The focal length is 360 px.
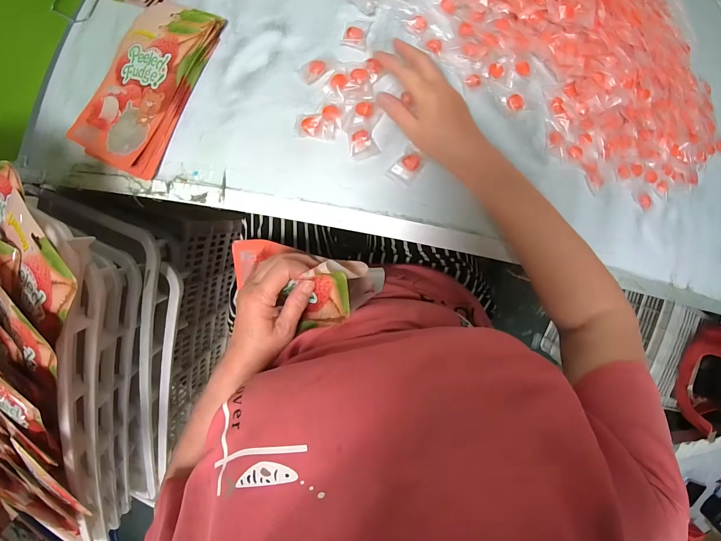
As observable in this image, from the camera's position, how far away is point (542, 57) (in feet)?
1.20

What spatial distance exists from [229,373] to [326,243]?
0.896 ft

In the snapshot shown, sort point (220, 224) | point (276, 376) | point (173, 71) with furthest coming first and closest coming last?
1. point (220, 224)
2. point (173, 71)
3. point (276, 376)

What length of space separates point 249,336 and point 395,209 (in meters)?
0.22

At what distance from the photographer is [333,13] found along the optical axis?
37.7 centimetres

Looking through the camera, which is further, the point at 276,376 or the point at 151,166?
the point at 151,166

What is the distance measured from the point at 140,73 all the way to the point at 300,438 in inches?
20.20

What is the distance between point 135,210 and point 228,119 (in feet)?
1.11

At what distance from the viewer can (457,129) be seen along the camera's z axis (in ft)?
1.07

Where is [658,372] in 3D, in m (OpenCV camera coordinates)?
(0.701, 0.244, 0.596)

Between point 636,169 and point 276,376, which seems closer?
point 276,376

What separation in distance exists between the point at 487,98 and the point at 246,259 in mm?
382

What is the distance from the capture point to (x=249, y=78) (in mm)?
397

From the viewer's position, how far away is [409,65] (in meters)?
0.33

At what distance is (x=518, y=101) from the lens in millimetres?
384

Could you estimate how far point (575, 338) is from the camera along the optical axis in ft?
1.04

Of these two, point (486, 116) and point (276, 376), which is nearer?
point (276, 376)

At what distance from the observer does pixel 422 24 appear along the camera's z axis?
37.2 cm

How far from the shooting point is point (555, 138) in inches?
15.27

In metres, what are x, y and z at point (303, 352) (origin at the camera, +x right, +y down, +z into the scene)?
(-0.056, 0.080, 0.340)

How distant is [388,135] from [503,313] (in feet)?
2.90

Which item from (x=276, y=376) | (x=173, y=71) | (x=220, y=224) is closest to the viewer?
(x=276, y=376)

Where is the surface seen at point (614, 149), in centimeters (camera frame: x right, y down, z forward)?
(33.9, -16.5, 37.0)
